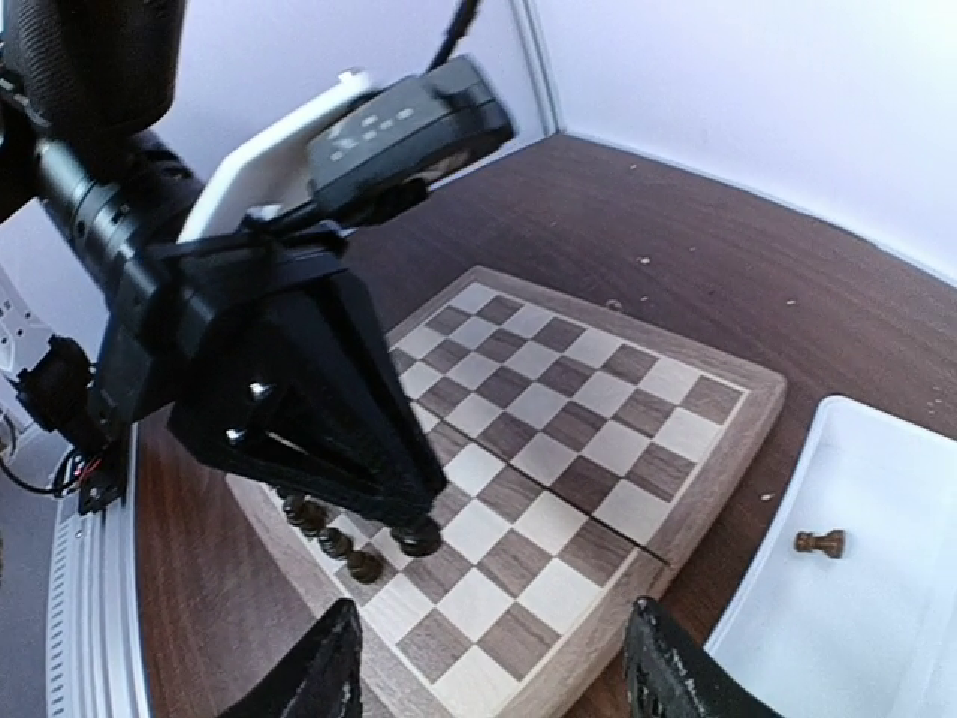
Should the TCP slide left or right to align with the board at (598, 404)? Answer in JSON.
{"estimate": "right"}
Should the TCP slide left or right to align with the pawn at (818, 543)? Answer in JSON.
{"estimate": "right"}
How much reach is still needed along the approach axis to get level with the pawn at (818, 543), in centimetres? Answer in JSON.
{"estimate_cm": 9.2}
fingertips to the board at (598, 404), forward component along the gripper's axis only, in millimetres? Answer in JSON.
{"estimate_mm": 207}
